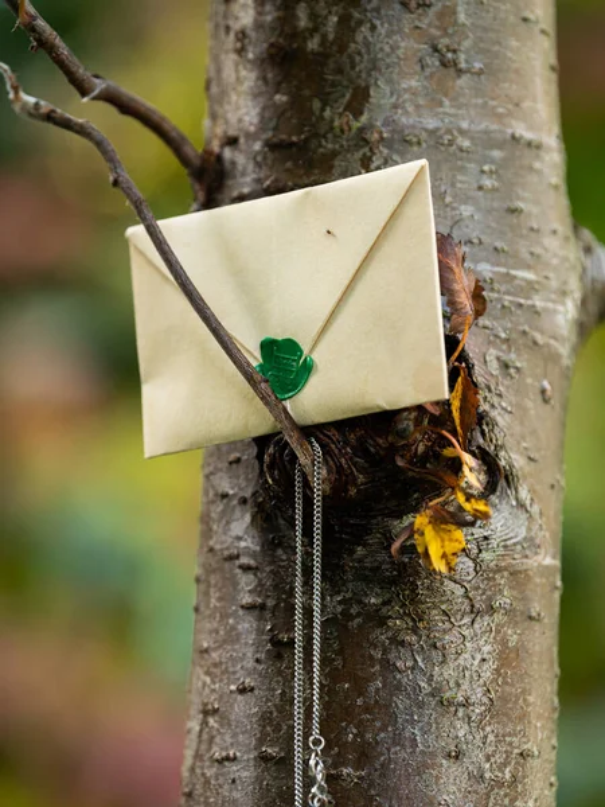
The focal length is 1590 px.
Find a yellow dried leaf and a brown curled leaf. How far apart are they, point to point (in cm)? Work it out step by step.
Yellow dried leaf: at (437, 542), depth ~ 59.7 cm
Brown curled leaf: at (459, 288), depth ~ 61.1 cm
Difference across the image ~ 9.7 cm
Depth difference = 61.1 - 59.7 = 1.4 cm
Total distance = sqrt(difference across the image**2 + depth difference**2) = sqrt(9.7**2 + 1.4**2) = 9.8 cm
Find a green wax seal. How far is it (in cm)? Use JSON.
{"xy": [284, 366], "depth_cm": 61.1}
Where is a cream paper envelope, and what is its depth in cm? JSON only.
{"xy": [293, 300], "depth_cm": 61.2}
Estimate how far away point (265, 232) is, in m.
0.620
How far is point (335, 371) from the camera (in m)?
0.599
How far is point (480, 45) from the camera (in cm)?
70.1
